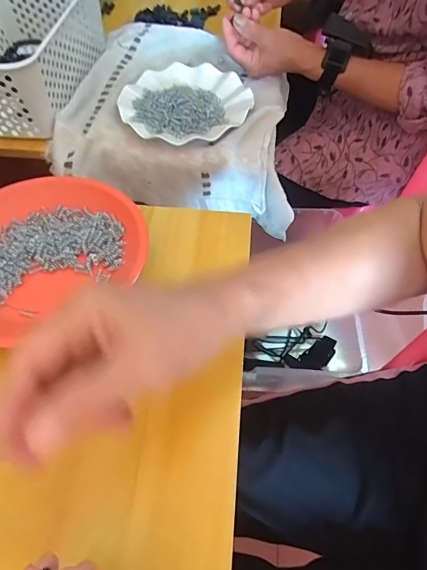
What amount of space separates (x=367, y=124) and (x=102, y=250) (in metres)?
0.490

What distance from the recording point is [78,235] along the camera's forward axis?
0.395m

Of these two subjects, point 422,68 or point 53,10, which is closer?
point 422,68

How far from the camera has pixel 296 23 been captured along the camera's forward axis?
2.240 ft

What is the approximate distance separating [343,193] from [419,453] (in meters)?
0.435

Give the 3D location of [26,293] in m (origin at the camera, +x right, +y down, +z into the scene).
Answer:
(-0.175, 0.008, 0.368)

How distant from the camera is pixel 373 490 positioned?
38.9 cm

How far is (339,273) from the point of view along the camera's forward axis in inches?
11.47

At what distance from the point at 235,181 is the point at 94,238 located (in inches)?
9.06

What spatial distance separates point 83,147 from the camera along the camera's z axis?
519 mm

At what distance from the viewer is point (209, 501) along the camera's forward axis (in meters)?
0.277

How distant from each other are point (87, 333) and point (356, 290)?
0.694 feet

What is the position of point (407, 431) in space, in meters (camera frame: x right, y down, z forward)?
(0.198, 0.149, 0.401)

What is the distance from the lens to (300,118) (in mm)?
823

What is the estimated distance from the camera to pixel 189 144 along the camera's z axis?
1.707 feet

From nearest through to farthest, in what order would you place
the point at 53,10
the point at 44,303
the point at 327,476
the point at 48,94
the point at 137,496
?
the point at 137,496 → the point at 44,303 → the point at 327,476 → the point at 48,94 → the point at 53,10

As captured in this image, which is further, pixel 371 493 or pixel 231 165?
pixel 231 165

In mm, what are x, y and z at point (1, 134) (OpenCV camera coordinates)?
(-295, -210, 548)

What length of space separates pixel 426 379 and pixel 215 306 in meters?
0.342

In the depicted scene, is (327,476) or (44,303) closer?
(44,303)

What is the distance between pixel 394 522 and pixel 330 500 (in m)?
0.060

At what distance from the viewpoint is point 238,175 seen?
20.92 inches

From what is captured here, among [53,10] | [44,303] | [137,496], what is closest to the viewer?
[137,496]
